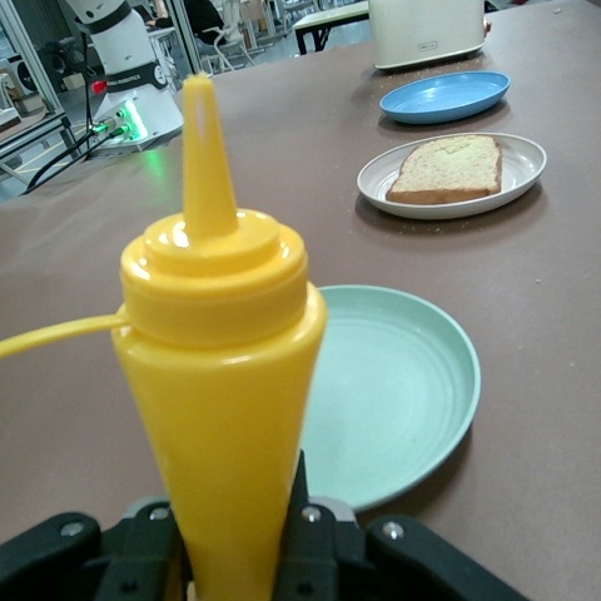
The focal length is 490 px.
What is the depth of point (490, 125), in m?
0.676
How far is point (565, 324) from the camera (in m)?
0.336
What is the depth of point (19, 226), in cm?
80.2
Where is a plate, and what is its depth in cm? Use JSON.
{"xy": [395, 395], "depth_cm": 31.5}
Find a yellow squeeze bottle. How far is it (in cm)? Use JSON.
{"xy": [219, 343], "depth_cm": 8.5}
